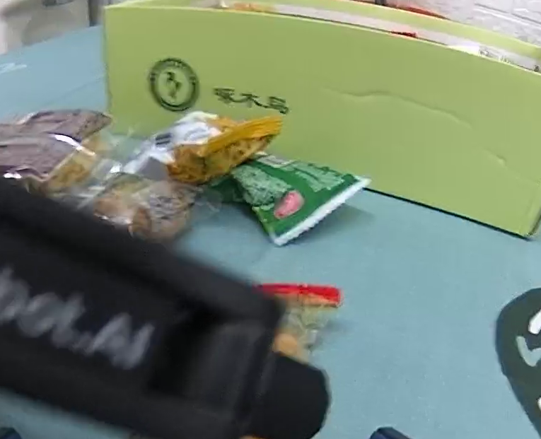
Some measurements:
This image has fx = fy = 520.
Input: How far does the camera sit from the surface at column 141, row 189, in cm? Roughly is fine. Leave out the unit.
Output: 23
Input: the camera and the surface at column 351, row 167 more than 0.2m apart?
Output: yes
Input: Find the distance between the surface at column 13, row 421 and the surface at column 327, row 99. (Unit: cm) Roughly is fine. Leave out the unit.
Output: 23
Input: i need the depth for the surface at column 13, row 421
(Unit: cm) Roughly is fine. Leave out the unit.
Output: 15
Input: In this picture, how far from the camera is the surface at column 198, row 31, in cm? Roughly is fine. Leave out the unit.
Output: 30
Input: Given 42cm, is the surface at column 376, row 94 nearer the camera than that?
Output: yes
